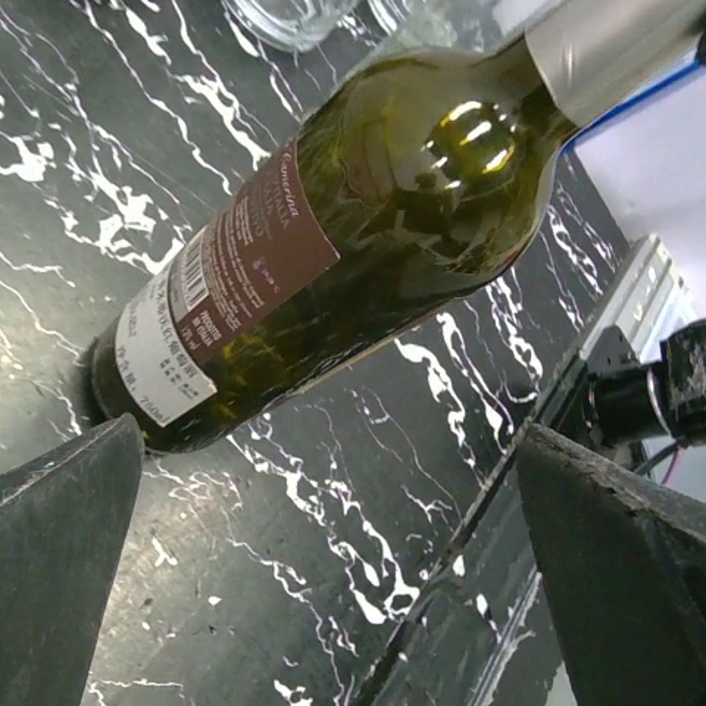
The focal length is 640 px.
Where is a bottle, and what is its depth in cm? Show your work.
Position in the image: (386, 212)
Edges: (315, 113), (484, 283)
Apparent size = sqrt((484 - 315)^2 + (283 - 113)^2) = 240 px
True size: about 6.8 cm
Depth = focal length * true size / apparent size = 640 * 6.8 / 240 = 18.1 cm
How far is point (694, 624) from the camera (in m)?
0.08
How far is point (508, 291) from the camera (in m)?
0.53
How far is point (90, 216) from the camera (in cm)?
31.6
